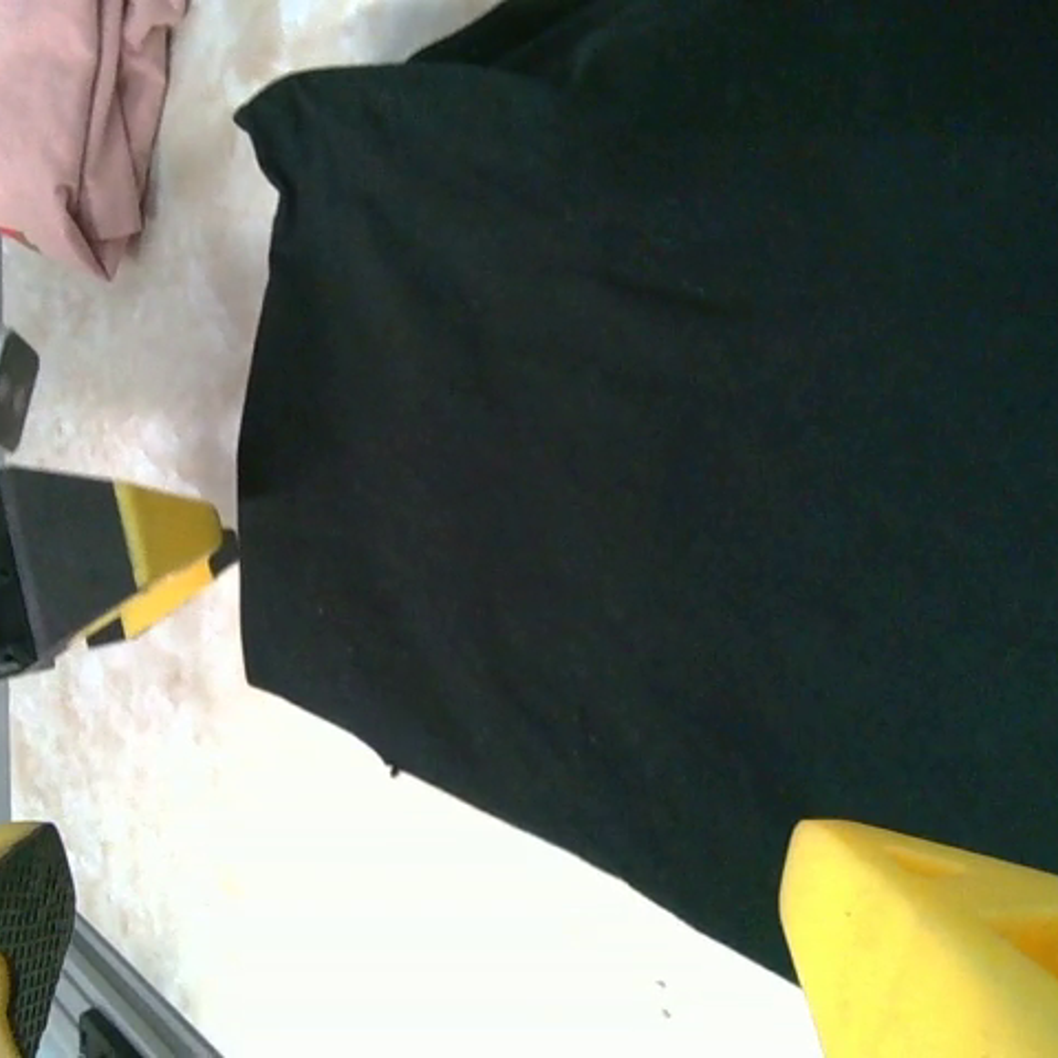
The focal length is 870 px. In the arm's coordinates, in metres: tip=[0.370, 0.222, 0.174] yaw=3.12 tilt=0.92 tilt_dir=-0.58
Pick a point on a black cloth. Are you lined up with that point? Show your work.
Black cloth: pixel (682, 441)
Spot straight below the gripper: (922, 684)
Offset right in the image ~ -0.060 m
Offset up in the image ~ 0.060 m
Image right, in the arm's axes = (cos(yaw), sin(yaw)) = (cos(3.12), sin(3.12)) = (-1.000, 0.022)
Image up, in the arm's axes = (-sin(yaw), cos(yaw)) = (-0.022, -1.000)
Move = offset right * image right + offset up * image up = -0.060 * (-1.000, 0.022) + 0.060 * (-0.022, -1.000) = (0.059, -0.061) m
Target = tip + move = (0.370, 0.222) + (0.059, -0.061) = (0.429, 0.161) m
Length of the move = sqrt(0.059**2 + (-0.061)**2) = 0.085 m
Lined up (within 0.02 m)? 0.085 >= 0.02, so no
